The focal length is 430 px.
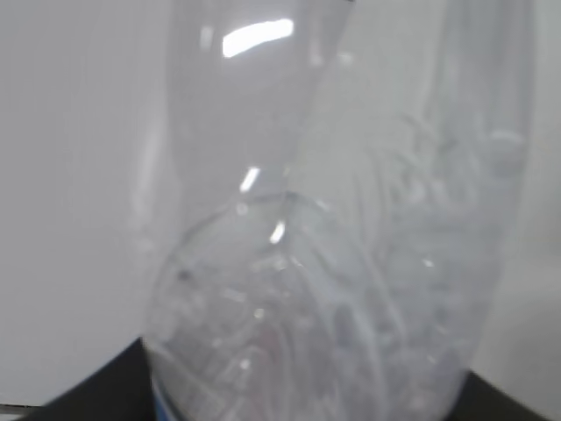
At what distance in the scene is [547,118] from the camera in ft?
0.716

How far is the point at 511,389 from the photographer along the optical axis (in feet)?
0.706

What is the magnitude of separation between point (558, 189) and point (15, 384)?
14.10 inches

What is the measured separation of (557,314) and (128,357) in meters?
0.195

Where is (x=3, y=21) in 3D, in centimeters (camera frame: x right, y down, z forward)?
(-19.5, -12.3, 30.6)

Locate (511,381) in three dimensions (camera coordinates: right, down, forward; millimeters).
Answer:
(115, 92, 216)

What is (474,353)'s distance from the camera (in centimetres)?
24.3

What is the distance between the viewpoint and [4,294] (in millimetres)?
307

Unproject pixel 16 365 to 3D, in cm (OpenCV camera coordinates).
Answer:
(-18.5, 11.8, 30.5)

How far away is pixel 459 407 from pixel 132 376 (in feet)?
0.180

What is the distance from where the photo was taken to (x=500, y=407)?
69 mm

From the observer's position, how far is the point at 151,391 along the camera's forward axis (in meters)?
0.073

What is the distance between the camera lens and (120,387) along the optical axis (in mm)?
73

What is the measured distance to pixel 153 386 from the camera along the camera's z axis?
0.075 m

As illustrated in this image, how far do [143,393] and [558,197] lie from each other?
0.694ft

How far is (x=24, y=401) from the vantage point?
30.1 cm
